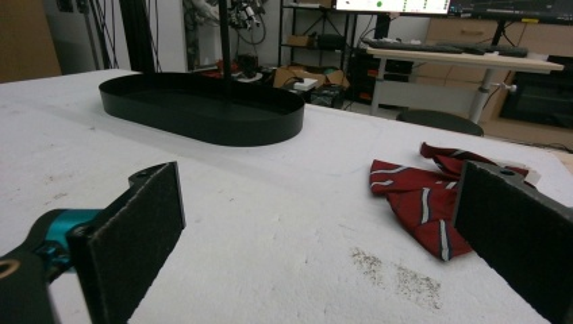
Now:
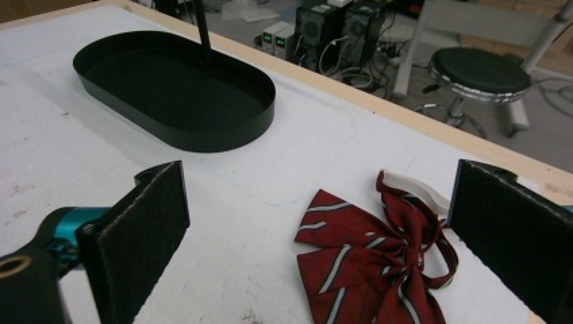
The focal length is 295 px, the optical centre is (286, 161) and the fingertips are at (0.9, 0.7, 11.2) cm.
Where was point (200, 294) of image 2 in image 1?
[296, 242]
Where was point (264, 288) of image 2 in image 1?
[360, 231]
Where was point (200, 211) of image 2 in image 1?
[264, 183]
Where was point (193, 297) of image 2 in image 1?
[289, 245]
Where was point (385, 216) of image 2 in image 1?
[443, 171]
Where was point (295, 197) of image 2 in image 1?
[352, 169]
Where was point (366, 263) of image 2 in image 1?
[449, 203]
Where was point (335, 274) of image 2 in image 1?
[428, 209]
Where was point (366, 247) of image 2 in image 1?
[446, 188]
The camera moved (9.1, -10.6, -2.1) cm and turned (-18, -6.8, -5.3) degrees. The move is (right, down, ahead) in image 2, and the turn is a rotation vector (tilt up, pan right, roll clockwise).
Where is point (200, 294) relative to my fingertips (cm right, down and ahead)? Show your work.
Match in image 1: (296, 242)
Lens distortion: small
Without the rotation = (296, 242) rotated by (18, 6.8, 5.3) degrees = (327, 150)
Parallax in y = 150 − 294 = -144 px
Pixels from centre = 150 − 161 = -11 px
Depth = (focal length × move down − pixels from centre × move ahead) / parallax = (295 × (-10.6) − (-11) × (-2.1)) / (-144) = (-3127 − 23.1) / (-144) = -3150.1 / (-144) = 21.9 cm
Right of the camera = (x − centre x) × depth / focal length = (200 − 286) × 21.9 / 295 = -6.4 cm
Down from the camera = (y − centre y) × depth / focal length = (294 − 161) × 21.9 / 295 = 9.9 cm
From the fingertips = (right, down, depth) − fingertips = (-6.4, 9.9, 21.9) − (0.9, 0.7, 11.2) = (-7.3, 9.2, 10.7) cm
Would the fingertips close on that exact spot? no
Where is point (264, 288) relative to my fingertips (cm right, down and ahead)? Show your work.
Match in image 1: (360, 231)
Lens distortion: small
Without the rotation = (360, 231) rotated by (18, 6.8, 5.3) degrees = (393, 146)
Parallax in y = 146 − 288 = -142 px
Pixels from centre = 146 − 161 = -15 px
Depth = (focal length × move down − pixels from centre × move ahead) / parallax = (295 × (-10.6) − (-15) × (-2.1)) / (-142) = (-3127 − 31.5) / (-142) = -3158.5 / (-142) = 22.2 cm
Right of the camera = (x − centre x) × depth / focal length = (264 − 286) × 22.2 / 295 = -1.7 cm
Down from the camera = (y − centre y) × depth / focal length = (288 − 161) × 22.2 / 295 = 9.6 cm
From the fingertips = (right, down, depth) − fingertips = (-1.7, 9.6, 22.2) − (0.9, 0.7, 11.2) = (-2.6, 8.9, 11.0) cm
Would the fingertips close on that exact spot? no
